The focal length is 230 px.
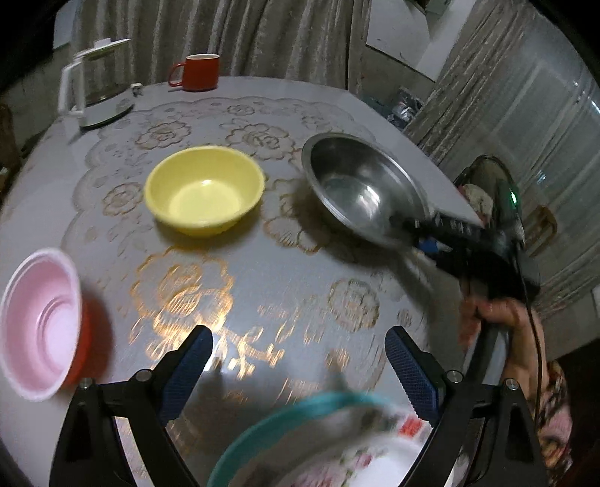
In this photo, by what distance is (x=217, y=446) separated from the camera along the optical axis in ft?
0.40

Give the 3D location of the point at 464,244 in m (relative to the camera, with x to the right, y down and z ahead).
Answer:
(0.147, -0.015, 0.164)

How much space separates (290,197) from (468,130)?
2.38 metres

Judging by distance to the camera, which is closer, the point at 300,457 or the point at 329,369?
the point at 300,457

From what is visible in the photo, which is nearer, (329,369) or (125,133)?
(329,369)

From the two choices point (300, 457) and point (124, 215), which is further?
point (124, 215)

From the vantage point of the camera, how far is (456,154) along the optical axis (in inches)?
67.38

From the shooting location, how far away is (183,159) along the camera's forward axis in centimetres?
20.7

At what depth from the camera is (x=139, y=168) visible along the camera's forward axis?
0.23 metres

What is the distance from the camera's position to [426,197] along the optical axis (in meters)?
0.38

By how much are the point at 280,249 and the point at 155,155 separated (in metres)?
0.23

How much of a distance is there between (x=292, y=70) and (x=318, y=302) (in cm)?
175.7

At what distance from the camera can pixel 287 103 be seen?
1.425ft

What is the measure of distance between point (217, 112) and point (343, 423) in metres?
0.47

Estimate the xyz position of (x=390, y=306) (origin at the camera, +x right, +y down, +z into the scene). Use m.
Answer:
(0.098, 0.048, 0.228)

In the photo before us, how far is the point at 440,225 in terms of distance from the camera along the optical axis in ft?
0.58

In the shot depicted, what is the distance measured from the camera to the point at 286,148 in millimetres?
325

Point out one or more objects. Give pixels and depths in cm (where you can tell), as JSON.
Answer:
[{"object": "teal-rimmed plate", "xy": [300, 446], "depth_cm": 10.9}, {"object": "red mug", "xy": [197, 71]}, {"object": "yellow bowl", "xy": [204, 191], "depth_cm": 23.2}, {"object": "gold-flowered cloth", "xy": [180, 292], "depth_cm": 17.6}, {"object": "round table", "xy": [263, 270], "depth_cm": 21.0}, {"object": "kettle", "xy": [98, 86]}]
